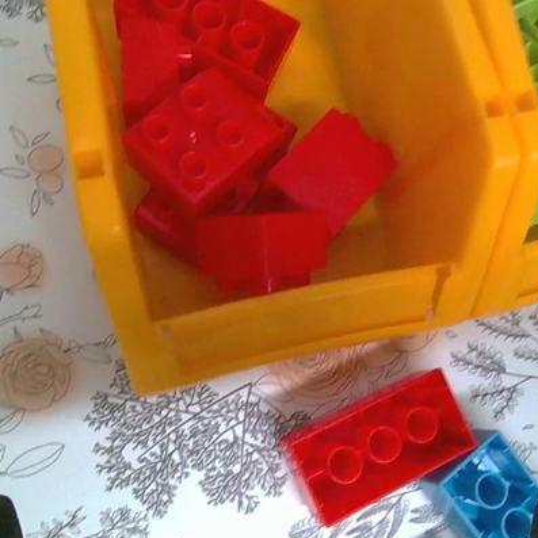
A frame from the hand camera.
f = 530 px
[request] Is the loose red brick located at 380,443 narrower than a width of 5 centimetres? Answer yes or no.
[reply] yes
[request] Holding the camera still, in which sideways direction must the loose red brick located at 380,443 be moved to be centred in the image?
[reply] left
